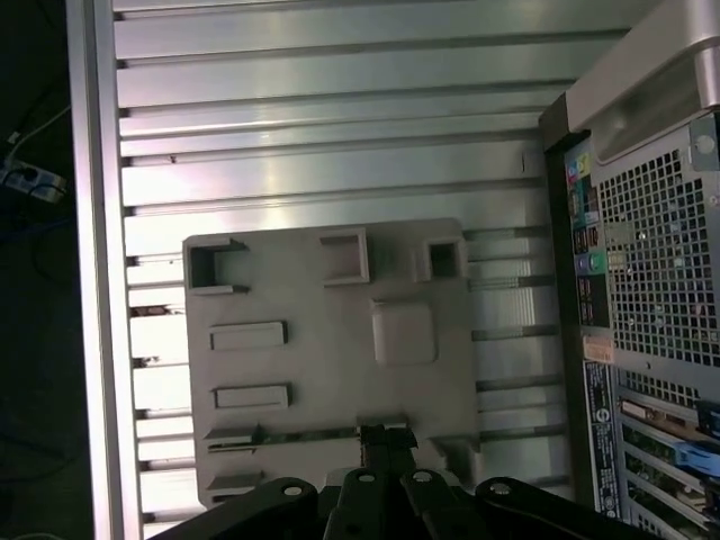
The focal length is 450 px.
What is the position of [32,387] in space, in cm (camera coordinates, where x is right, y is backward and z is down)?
(-85.0, -114.8, 28.9)

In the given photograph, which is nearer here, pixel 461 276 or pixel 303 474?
pixel 461 276

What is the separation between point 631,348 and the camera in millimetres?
276

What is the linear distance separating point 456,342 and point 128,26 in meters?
0.363

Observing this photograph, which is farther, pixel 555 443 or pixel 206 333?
pixel 555 443

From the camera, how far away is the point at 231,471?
1.095 feet

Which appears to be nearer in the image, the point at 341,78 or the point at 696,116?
the point at 696,116

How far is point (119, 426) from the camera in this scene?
0.341 m

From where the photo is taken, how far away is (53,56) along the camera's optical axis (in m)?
1.186

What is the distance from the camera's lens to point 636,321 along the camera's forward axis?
0.887 ft

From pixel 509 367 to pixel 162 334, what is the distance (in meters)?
0.272

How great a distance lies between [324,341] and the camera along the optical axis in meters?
0.340

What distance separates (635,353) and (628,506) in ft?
0.444

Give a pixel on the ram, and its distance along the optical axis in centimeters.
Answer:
[295,434], 33.5 centimeters

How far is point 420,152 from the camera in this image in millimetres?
355

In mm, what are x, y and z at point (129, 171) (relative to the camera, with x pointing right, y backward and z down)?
(-180, -350, -83)

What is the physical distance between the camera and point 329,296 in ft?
1.119

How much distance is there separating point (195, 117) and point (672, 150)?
1.064 ft
